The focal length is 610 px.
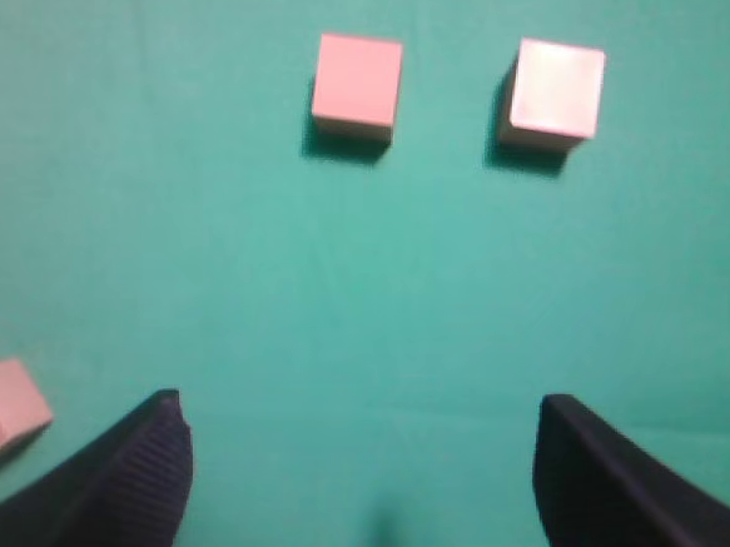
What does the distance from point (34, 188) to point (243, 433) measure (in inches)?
5.29

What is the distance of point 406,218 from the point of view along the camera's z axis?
0.833 ft

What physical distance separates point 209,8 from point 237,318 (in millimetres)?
131

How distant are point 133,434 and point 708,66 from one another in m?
0.257

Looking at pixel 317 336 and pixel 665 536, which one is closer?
pixel 665 536

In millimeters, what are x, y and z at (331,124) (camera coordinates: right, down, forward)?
(-13, -58, 239)

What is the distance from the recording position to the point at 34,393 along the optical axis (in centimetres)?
25.6

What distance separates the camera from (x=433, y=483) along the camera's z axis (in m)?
0.254

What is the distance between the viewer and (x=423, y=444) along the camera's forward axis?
25.4 centimetres

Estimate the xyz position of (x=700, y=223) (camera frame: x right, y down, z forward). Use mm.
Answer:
(136, -20, 250)

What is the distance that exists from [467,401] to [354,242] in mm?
80

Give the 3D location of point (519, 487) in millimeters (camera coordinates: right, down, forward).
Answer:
(62, 86, 253)

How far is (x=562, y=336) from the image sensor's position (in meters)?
0.252

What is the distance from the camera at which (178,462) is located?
11.1cm

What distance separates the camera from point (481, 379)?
253 millimetres

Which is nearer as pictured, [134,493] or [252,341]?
[134,493]

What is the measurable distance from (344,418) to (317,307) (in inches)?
1.86

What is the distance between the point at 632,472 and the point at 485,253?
16.9cm

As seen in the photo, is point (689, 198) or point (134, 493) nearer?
point (134, 493)

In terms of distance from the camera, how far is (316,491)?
256 millimetres

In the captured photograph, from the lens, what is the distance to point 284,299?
10.08 inches
